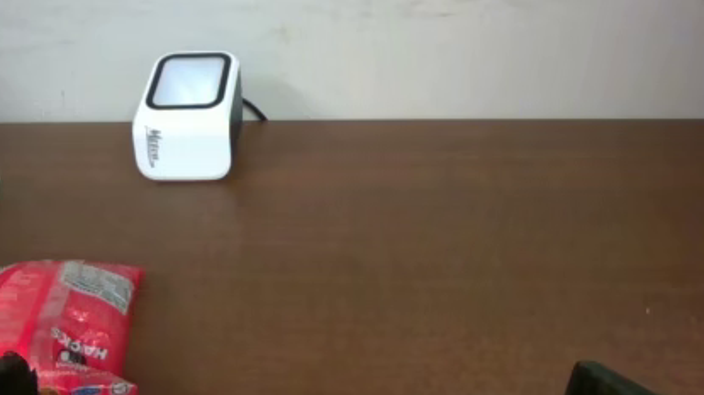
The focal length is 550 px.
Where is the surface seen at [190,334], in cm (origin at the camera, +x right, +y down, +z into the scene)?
(-10.0, 8.5, 33.5)

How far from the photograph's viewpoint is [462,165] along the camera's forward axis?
527 mm

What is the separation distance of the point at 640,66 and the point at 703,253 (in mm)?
265

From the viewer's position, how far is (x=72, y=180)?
0.504 metres

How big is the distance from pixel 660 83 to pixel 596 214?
0.246 meters

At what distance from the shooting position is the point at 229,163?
49.8 centimetres

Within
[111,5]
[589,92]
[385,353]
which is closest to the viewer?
[385,353]

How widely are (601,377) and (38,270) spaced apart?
12.76 inches

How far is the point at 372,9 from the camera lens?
0.569 m

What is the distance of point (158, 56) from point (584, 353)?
50.2cm

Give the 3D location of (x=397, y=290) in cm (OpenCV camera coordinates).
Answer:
(2.9, 6.2, 37.2)

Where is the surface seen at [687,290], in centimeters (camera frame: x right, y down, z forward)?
(21.4, 6.0, 37.6)

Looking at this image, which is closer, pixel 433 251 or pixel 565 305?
pixel 565 305

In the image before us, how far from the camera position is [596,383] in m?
0.090

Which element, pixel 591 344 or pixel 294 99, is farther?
pixel 294 99

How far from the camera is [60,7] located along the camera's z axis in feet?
1.853

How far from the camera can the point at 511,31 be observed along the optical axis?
58.1 cm

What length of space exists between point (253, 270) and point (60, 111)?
399mm

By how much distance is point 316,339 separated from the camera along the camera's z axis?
33.3 cm

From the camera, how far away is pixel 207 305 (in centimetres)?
35.8

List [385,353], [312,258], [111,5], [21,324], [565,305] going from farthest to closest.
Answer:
[111,5]
[312,258]
[565,305]
[385,353]
[21,324]

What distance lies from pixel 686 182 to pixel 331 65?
1.148 feet

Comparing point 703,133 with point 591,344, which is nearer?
point 591,344
